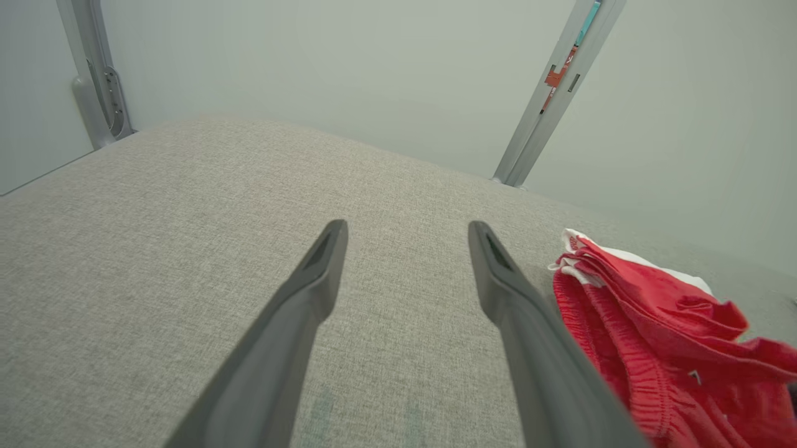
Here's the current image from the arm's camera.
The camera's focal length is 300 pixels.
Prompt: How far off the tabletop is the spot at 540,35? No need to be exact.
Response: Its height is 15 centimeters.

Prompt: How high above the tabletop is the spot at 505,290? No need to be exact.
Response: Its height is 12 centimeters.

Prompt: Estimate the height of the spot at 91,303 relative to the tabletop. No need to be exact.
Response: It's 0 centimeters up.

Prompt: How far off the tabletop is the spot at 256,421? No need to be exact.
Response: It's 11 centimeters up.

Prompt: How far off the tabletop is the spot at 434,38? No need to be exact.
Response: Its height is 10 centimeters.

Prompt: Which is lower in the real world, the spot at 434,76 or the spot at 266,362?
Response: The spot at 434,76 is lower.

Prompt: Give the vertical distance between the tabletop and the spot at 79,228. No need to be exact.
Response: It's 0 centimeters up.

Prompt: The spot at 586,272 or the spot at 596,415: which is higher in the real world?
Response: The spot at 596,415 is higher.

